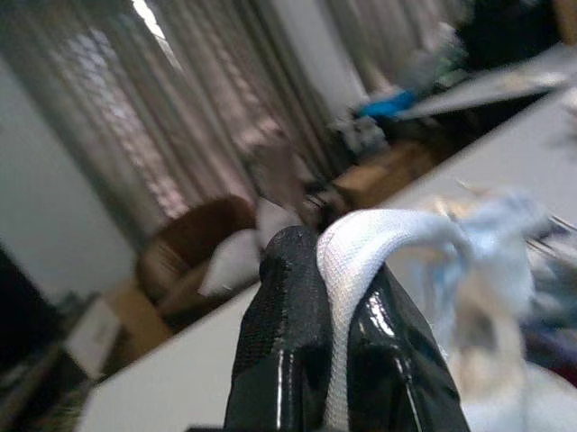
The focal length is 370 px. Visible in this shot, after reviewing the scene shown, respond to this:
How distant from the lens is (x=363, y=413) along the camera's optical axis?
0.059m

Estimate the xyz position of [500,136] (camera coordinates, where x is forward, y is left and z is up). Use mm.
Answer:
(861, -492, 185)

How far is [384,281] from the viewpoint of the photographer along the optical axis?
2.61 inches

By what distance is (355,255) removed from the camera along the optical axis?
0.068 m

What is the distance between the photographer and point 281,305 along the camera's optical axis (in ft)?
0.204

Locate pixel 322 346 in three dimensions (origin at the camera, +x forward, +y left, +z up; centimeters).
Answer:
(5.8, -0.5, -2.1)

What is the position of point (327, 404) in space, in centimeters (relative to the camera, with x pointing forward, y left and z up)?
(6.2, -0.6, -3.2)

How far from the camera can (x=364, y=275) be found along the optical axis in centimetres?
6.5

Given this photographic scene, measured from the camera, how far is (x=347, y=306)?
63mm

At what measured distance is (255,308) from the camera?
0.066m

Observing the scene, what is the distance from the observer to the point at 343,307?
63 millimetres

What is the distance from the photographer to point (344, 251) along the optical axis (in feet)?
0.229
